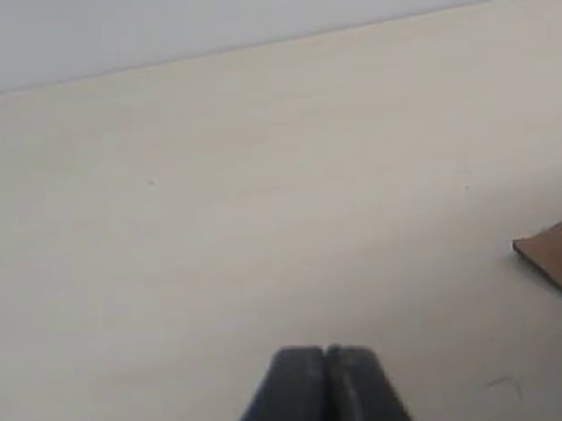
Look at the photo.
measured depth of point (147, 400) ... 14.6 in.
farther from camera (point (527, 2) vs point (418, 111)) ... Point (527, 2).
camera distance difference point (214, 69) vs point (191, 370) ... 9.8 in.
